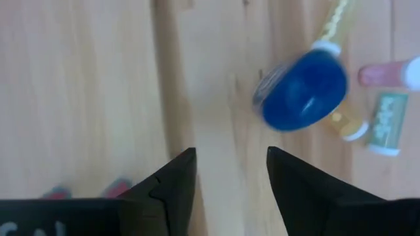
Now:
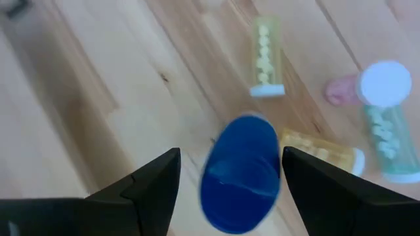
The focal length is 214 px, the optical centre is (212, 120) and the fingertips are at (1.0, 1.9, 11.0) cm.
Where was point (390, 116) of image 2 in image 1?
[394, 108]
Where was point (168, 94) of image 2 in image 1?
[243, 16]
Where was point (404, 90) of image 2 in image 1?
out of view
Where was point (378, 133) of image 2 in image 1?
[380, 117]
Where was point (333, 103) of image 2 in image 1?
[362, 83]
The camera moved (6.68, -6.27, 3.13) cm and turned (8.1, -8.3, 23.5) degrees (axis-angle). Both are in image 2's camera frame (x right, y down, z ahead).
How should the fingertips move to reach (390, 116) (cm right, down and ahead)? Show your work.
Match in image 1: (394, 108)
Lens distortion: small
Corrected for the turn = (394, 108) rotated by (-8.1, 8.3, -23.5) degrees = (432, 51)
Parallax in y = 51 - 116 = -65 px
Pixels from centre = 51 - 120 = -69 px
Depth = (focal length · move down - pixels from centre · move ahead) / parallax = (214 · (-6.27) - (-69) · 3.13) / (-65) = (-1341.78 - (-215.97)) / (-65) = -1125.81 / (-65) = 17.3 cm
Right of the camera ≈ 14.7 cm
Down from the camera ≈ -0.3 cm
Offset = (right, down, depth) - fingertips = (14.7, -0.3, 17.3) - (1.0, 1.9, 11.0) = (13.7, -2.2, 6.3) cm
If I closed now, would that point be between the fingertips? no
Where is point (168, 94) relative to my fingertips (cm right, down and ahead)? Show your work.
Match in image 1: (243, 16)
Lens distortion: small
Corrected for the turn = (243, 16) rotated by (-8.1, 8.3, -23.5) degrees = (235, 40)
Parallax in x = 235 - 168 = 67 px
Pixels from centre = 235 - 212 = 23 px
Depth = (focal length · move right - pixels from centre · move ahead) / parallax = (214 · 6.68 - 23 · 3.13) / 67 = (1429.52 - 71.99) / 67 = 1357.53 / 67 = 20.3 cm
Right of the camera = (x - centre x) · depth / focal length = (168 - 212) · 20.3 / 214 = -4.2 cm
Down from the camera = (y - centre y) · depth / focal length = (94 - 120) · 20.3 / 214 = -2.5 cm
Offset = (right, down, depth) - fingertips = (-4.2, -2.5, 20.3) - (1.0, 1.9, 11.0) = (-5.2, -4.4, 9.3) cm
If I closed now, would that point be between the fingertips? no
